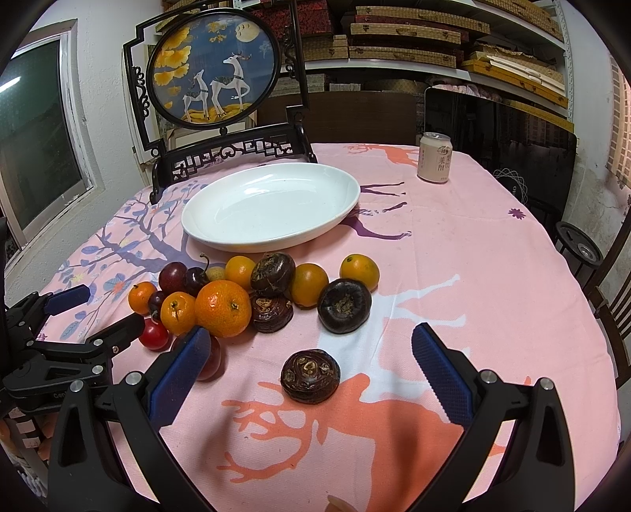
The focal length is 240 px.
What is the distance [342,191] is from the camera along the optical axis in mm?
351

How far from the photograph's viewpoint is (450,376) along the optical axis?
0.070 m

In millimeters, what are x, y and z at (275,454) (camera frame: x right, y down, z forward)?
(-24, 128, 117)

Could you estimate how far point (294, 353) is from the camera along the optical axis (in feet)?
0.546

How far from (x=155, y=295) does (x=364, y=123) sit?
45.77 inches

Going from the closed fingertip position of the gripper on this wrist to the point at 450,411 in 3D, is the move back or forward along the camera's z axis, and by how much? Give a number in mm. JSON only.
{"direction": "back", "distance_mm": 65}

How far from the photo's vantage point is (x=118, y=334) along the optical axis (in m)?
0.114

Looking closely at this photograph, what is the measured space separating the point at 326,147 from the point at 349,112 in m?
0.603

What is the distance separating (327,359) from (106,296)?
30.3 centimetres

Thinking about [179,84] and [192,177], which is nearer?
[179,84]

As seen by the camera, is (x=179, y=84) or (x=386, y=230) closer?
(x=386, y=230)

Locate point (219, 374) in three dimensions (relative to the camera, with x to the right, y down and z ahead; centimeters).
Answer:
(-7.3, 9.3, 16.7)

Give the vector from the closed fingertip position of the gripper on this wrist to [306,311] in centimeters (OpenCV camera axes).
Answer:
(-0.6, 1.2, 8.3)

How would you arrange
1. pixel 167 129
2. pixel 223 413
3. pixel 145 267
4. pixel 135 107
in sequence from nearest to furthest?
pixel 223 413
pixel 145 267
pixel 135 107
pixel 167 129

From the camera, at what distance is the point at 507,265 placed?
0.219 meters

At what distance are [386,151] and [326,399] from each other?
0.578 m

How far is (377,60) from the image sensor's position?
33.04 inches

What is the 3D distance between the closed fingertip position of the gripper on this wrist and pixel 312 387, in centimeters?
4.9

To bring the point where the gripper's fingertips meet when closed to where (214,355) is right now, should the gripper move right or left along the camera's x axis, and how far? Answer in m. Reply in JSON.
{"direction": "left", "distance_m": 0.072}

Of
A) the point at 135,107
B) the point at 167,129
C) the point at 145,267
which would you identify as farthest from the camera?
the point at 167,129

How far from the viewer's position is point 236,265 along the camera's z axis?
8.76 inches

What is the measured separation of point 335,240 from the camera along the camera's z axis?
0.289m

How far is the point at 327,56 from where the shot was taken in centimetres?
87.1

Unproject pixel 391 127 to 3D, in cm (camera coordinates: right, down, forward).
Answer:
(38.7, -62.9, 101.5)

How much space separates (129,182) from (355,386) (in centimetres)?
155.9

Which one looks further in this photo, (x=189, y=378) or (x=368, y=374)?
(x=368, y=374)

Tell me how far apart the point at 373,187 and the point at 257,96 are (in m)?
0.335
